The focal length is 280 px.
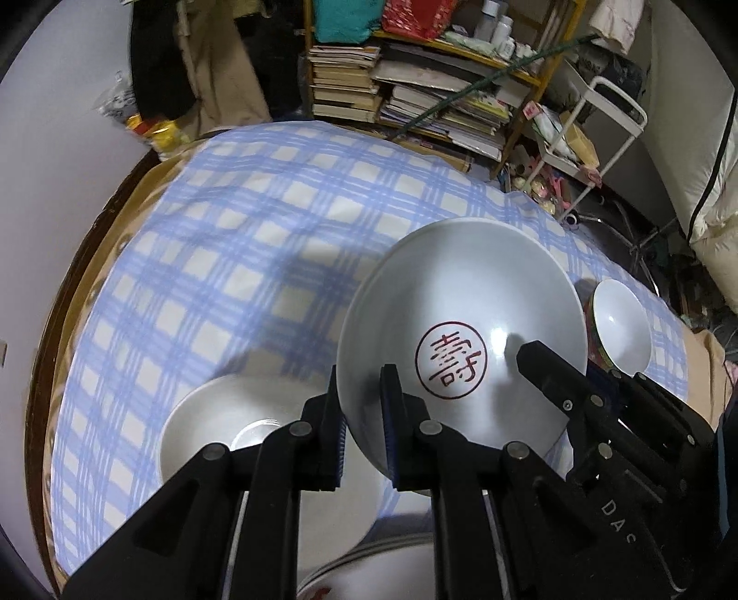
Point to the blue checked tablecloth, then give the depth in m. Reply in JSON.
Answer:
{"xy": [222, 259], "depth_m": 0.236}

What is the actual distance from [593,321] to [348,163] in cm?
30.4

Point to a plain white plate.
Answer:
[217,429]

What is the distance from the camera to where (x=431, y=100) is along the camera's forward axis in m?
0.69

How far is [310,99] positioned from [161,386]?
91.5cm

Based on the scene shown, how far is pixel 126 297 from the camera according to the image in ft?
0.74

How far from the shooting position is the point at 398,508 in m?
0.18

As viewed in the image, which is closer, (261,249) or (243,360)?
(243,360)

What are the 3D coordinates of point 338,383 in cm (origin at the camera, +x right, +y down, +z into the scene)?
(-0.9, 2.8, 9.4)

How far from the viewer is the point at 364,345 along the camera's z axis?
0.12 metres

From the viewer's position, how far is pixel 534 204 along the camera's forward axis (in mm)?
324

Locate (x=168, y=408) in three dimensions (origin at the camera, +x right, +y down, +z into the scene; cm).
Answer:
(-16.7, 9.2, 18.7)

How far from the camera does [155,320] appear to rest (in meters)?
0.21

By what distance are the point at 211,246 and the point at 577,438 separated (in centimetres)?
29.7

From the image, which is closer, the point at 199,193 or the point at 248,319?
the point at 248,319

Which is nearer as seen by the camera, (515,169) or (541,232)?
(541,232)

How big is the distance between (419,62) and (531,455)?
942mm

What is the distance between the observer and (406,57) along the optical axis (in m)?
0.61

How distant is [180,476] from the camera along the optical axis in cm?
5.3
